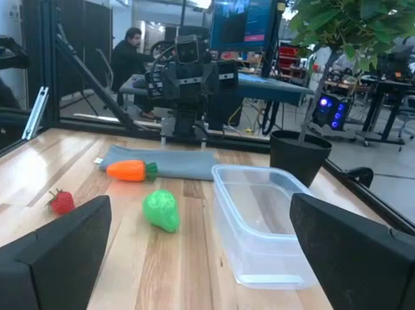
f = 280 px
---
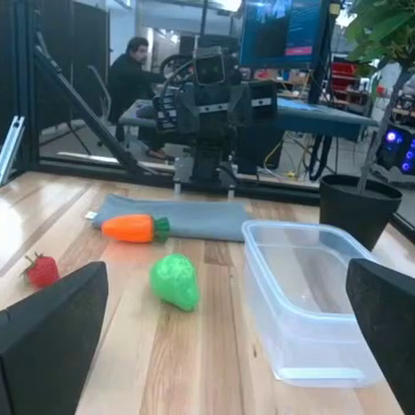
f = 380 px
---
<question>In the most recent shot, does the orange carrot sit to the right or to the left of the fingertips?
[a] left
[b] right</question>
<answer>a</answer>
